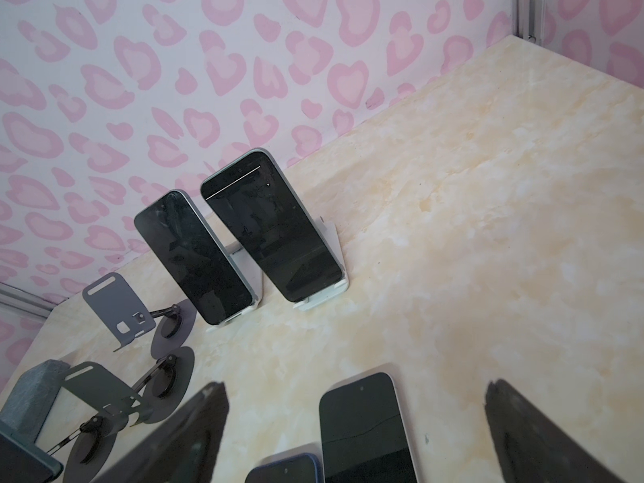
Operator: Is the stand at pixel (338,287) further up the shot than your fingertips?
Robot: Yes.
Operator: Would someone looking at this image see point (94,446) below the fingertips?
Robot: Yes.
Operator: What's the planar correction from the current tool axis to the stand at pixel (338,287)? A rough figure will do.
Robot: The sideways and vertical offset from the gripper's axis to the stand at pixel (338,287) is 1 inch to the left and 3 inches down.
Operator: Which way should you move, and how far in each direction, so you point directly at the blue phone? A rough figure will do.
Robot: For a straight-on approach to the blue phone, shift the end effector 2 inches to the left and 6 inches down.
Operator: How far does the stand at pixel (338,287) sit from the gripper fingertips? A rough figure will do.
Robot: The gap from the gripper tips to the stand at pixel (338,287) is around 8 inches.
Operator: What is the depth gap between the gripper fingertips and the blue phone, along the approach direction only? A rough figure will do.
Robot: Along the gripper's pointing direction, the blue phone lies ahead of the fingertips by 2 inches.
